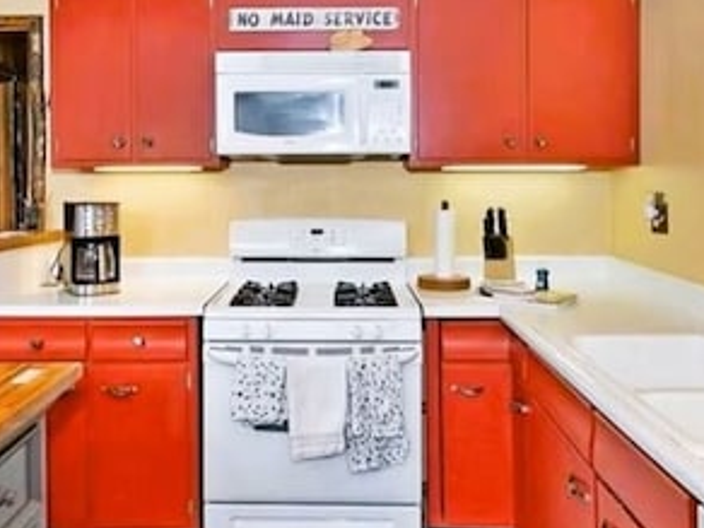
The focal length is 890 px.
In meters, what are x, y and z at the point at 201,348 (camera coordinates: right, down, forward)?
(-0.53, 0.29, 3.14)

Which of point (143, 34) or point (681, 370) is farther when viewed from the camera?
point (143, 34)

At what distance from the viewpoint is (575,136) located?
3.42 metres

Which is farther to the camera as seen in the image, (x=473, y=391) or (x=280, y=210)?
(x=280, y=210)

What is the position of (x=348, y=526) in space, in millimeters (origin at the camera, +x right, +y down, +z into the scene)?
(-13, 903, 3117)

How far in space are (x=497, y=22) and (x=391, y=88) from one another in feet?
1.62

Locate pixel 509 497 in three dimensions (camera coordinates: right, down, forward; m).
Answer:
(0.56, 0.82, 3.19)

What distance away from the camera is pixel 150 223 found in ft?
12.5

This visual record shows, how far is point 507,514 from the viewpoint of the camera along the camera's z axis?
319 centimetres

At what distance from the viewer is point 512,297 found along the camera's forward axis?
3.30m

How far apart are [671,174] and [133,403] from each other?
2061mm

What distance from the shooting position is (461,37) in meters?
3.38

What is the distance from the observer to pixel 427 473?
3.19 m

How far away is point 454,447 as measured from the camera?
3.18 m

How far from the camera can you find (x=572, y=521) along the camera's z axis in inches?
90.4

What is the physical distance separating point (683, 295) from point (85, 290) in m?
2.16

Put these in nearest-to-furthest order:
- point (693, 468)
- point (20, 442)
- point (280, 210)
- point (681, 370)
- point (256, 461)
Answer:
point (693, 468)
point (20, 442)
point (681, 370)
point (256, 461)
point (280, 210)

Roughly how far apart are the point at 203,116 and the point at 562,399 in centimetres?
181

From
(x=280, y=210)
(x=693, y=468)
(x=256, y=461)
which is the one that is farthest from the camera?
(x=280, y=210)

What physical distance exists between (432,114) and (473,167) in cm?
37

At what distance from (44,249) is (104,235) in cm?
36

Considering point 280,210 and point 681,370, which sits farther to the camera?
point 280,210

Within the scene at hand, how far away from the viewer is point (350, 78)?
331 cm
